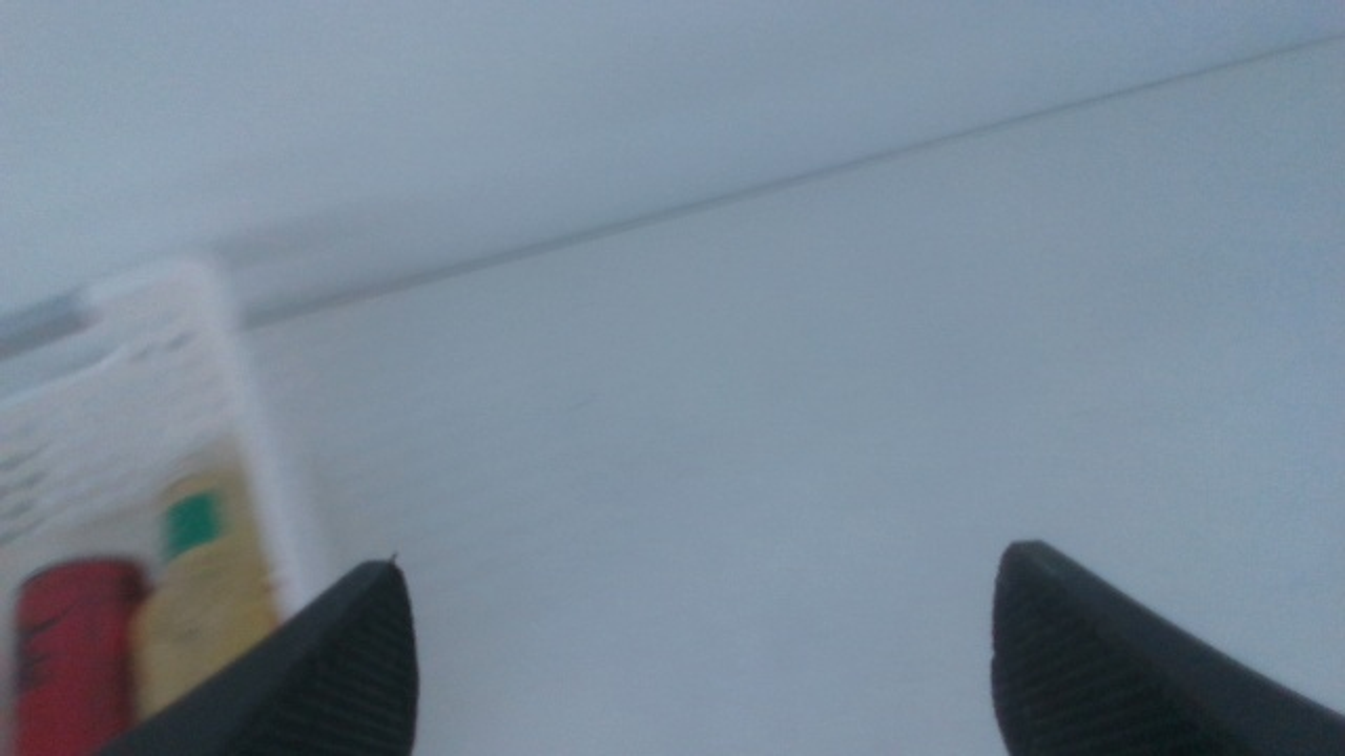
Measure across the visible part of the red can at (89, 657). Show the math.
Real span ≈ 4.6 cm
Opposite edges: (19, 656), (128, 658)
Apparent span = √((128 − 19)² + (658 − 656)²) = 109 px
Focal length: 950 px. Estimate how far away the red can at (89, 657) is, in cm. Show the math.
Depth = focal length × real span / apparent span = 950 × 4.6 / 109 = 40.1 cm
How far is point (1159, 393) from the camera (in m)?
0.531
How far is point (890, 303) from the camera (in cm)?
57.1
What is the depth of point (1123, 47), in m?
0.607
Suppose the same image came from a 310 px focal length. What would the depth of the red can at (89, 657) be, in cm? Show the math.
Depth = focal length × real span / apparent span = 310 × 4.6 / 109 = 13.1 cm
